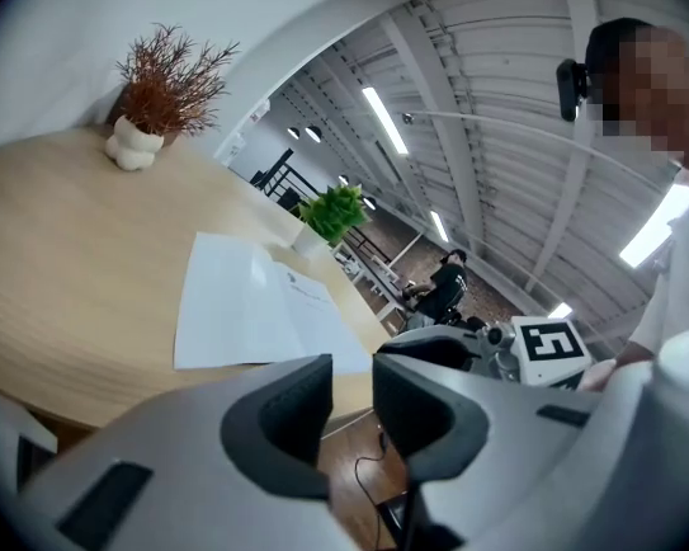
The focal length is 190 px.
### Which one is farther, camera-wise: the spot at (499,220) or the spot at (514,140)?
the spot at (499,220)

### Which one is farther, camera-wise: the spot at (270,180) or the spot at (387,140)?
the spot at (270,180)

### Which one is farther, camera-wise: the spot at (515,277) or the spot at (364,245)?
the spot at (364,245)

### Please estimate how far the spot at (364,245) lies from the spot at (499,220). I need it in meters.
around 3.17m

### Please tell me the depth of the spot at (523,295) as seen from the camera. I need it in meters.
around 3.26m

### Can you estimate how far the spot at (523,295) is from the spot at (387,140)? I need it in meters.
around 4.49m

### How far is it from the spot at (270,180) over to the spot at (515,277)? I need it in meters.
around 5.97m

